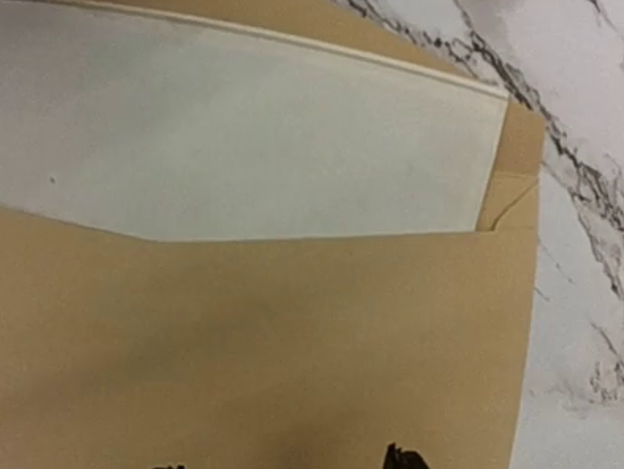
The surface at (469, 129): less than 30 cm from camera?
Yes

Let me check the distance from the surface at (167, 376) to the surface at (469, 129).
11.1 cm

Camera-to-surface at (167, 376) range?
14.8 cm

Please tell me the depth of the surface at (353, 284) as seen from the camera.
15.2 cm

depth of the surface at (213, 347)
14.9 cm

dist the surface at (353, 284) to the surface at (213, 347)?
4.3 cm

